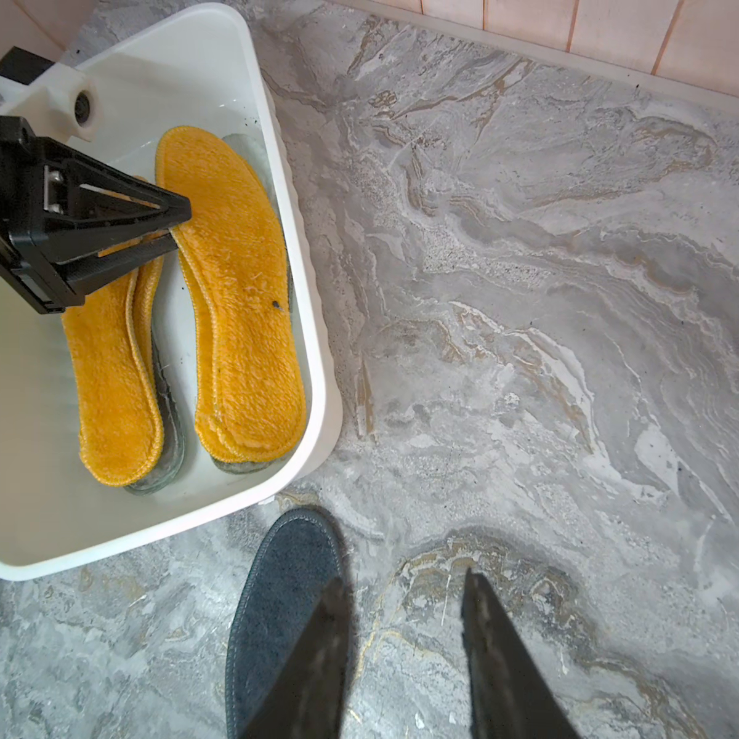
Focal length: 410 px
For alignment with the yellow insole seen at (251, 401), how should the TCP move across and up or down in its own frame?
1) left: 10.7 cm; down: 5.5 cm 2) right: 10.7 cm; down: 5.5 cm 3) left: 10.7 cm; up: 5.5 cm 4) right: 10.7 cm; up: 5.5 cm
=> 1
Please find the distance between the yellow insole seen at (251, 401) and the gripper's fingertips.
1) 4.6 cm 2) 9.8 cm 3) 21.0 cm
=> 3
